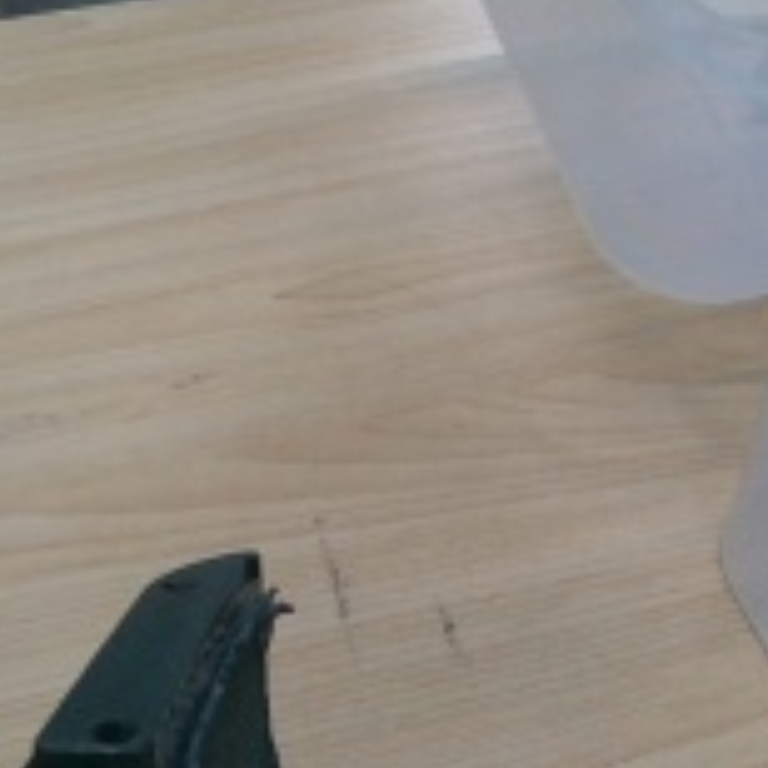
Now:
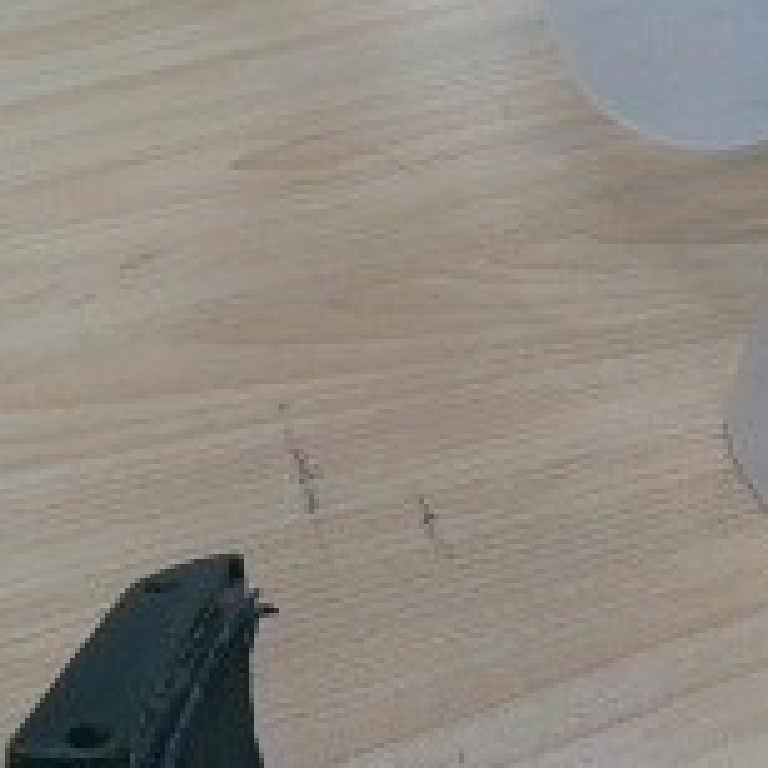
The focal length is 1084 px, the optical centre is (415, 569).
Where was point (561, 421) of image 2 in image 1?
[570, 542]
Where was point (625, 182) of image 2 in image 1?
[632, 324]
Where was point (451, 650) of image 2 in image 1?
[467, 749]
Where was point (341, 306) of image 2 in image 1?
[373, 430]
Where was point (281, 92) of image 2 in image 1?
[322, 231]
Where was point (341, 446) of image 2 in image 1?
[371, 558]
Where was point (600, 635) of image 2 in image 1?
[603, 740]
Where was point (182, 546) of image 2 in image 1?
hidden
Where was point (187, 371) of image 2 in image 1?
[232, 484]
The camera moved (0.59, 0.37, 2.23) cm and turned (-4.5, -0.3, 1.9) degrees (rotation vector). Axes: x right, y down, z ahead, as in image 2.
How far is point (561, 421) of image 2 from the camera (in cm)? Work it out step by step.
Same point in image 1: (570, 542)
Lens distortion: small
Corrected for the turn = (570, 542) rotated by (4.5, 0.3, -1.9) degrees = (574, 451)
Shift in y = 451 − 421 = 30 px
Pixels from centre = 451 − 569 = -118 px
Depth = (focal length × move down − pixels from centre × move ahead) / shift = (1084 × 0.37 − (-118) × 2.23) / 30 = (401.08 − (-263.14)) / 30 = 664.22 / 30 = 22.1 cm
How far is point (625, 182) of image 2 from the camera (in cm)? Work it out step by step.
Same point in image 1: (632, 324)
Lens distortion: small
Corrected for the turn = (632, 324) rotated by (4.5, 0.3, -1.9) degrees = (633, 225)
Shift in y = 225 − 182 = 43 px
Pixels from centre = 225 − 569 = -344 px
Depth = (focal length × move down − pixels from centre × move ahead) / shift = (1084 × 0.37 − (-344) × 2.23) / 43 = (401.08 − (-767.12)) / 43 = 1168.2 / 43 = 27.2 cm
